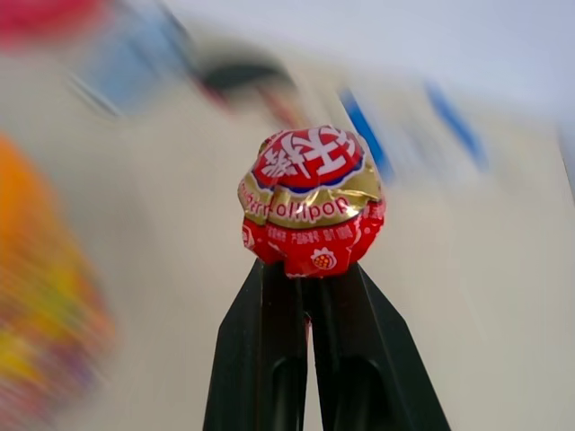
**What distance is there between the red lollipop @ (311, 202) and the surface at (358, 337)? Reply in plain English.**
~2.6 centimeters

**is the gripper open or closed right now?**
it looks closed, with its black fingers together just below the candy.

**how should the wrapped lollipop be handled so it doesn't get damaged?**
gently, without crushing the candy

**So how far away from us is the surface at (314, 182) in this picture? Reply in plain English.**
About 6.9 centimeters.

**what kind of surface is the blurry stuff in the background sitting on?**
a plain, pale beige surface

